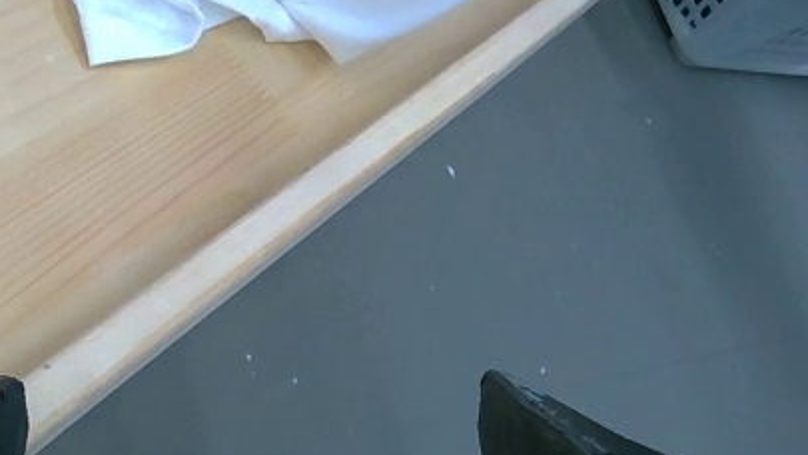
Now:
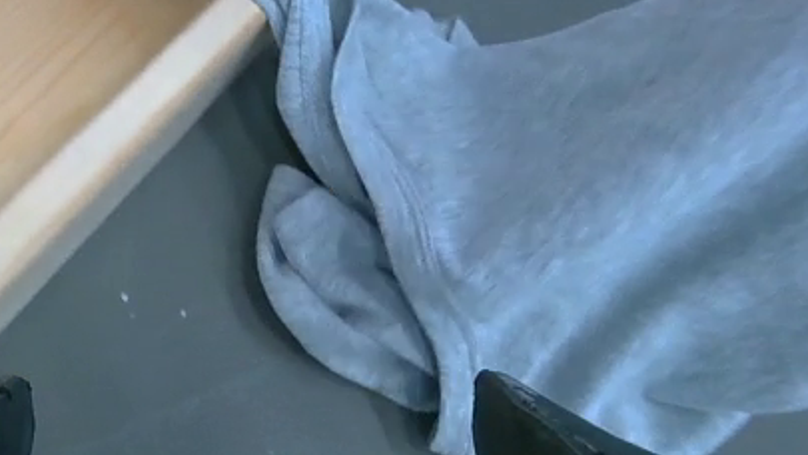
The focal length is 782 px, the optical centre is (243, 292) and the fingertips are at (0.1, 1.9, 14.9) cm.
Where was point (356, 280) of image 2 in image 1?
[441, 379]
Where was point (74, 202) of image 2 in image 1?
[240, 267]
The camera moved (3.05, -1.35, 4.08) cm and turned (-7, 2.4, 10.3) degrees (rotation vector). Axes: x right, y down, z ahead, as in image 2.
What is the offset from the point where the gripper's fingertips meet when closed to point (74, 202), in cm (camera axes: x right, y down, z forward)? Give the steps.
In image 1: (240, 267)
Lens distortion: small
With the camera's turn undone = (240, 267) rotated by (7, -2.4, -10.3) degrees = (194, 175)
Shift in x = 194 - 74 = 120 px
Pixels from centre = 194 - 243 = -49 px
Depth = (focal length * move right - pixels from centre * move ahead) / shift = (782 * 3.05 - (-49) * 4.08) / 120 = (2385.1 - (-199.92)) / 120 = 2585.02 / 120 = 21.5 cm
Right of the camera = (x - centre x) * depth / focal length = (74 - 243) * 21.5 / 782 = -4.6 cm
Down from the camera = (y - centre y) * depth / focal length = (202 - 292) * 21.5 / 782 = -2.5 cm
Offset = (right, down, depth) - fingertips = (-4.6, -2.5, 21.5) - (0.1, 1.9, 14.9) = (-4.7, -4.4, 6.6) cm
Between the fingers? no
